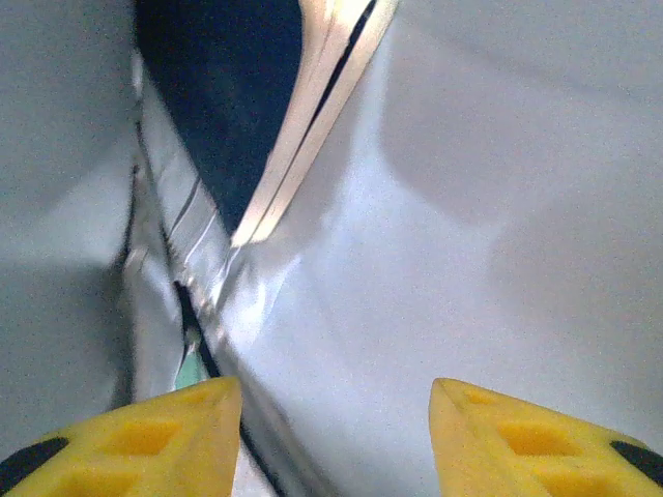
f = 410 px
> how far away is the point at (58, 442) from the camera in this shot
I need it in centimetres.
6.3 centimetres.
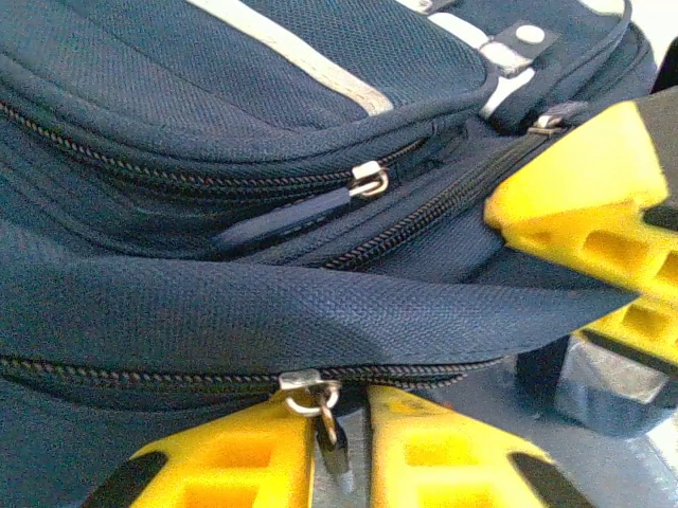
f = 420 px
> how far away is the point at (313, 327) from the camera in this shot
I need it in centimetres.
7.6 centimetres.
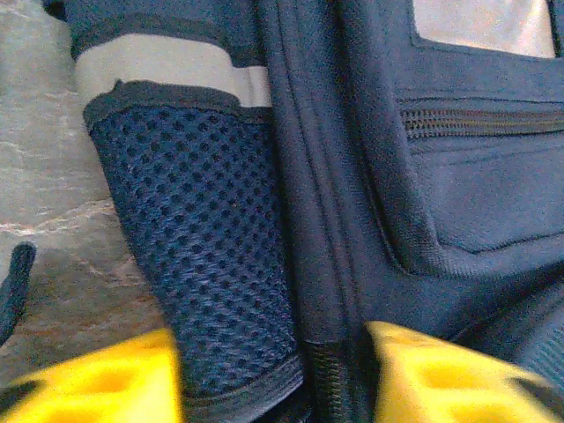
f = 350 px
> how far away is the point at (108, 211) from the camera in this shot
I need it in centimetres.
11.1 centimetres.
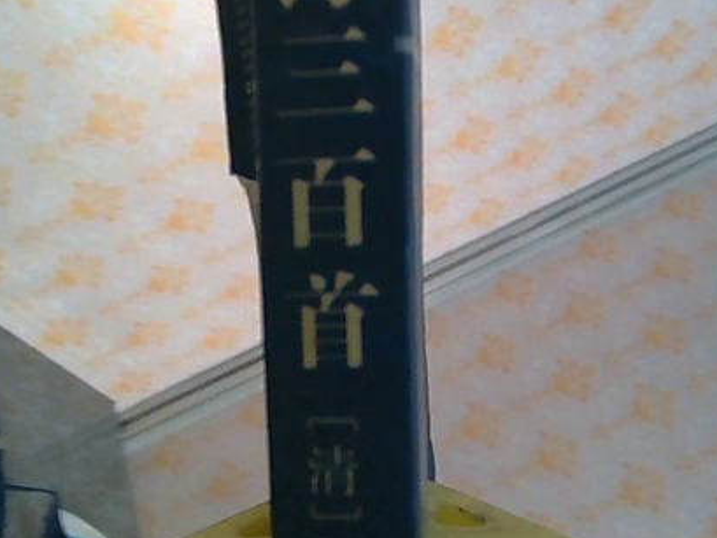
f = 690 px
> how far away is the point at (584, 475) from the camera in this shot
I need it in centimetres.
75.1 centimetres.
